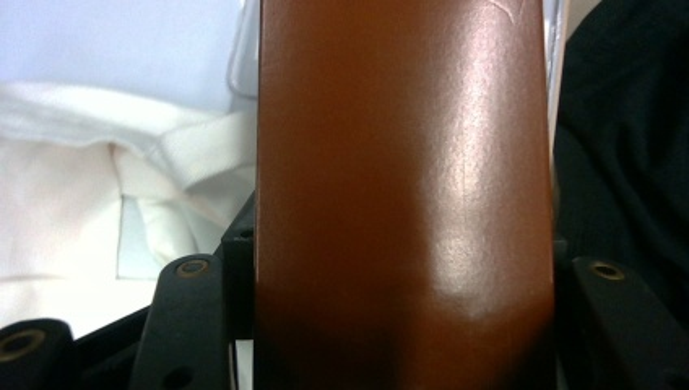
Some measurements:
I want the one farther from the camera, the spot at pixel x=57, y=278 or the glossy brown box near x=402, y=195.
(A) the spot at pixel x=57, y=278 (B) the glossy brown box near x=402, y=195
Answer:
A
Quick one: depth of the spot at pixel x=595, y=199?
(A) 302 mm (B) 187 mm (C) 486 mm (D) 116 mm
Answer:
A
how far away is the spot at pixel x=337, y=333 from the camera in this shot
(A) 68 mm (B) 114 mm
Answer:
A
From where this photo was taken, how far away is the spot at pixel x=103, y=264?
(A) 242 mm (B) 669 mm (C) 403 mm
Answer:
A
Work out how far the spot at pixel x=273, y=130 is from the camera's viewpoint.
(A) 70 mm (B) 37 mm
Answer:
A
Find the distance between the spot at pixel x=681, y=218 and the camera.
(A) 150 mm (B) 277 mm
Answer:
B
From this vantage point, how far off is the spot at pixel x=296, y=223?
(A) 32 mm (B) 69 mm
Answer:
B
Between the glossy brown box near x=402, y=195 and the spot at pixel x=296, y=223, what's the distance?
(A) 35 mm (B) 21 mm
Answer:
B
